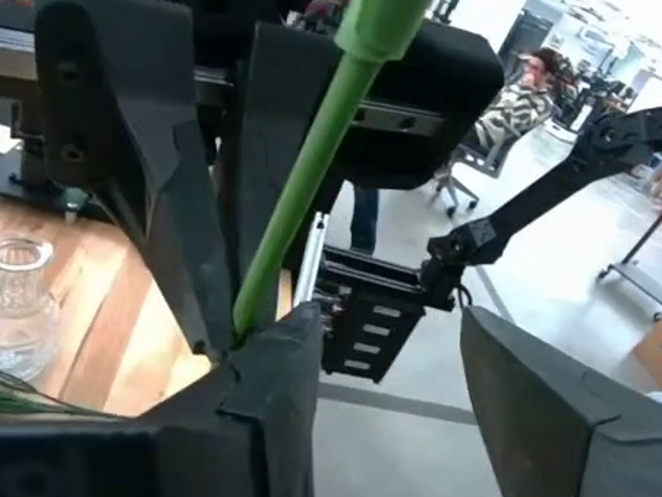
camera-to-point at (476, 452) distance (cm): 173.3
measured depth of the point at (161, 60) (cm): 11.3
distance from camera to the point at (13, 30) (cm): 12.6
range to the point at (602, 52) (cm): 473.5
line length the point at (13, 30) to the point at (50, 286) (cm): 48.8
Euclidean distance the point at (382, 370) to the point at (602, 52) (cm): 525.4
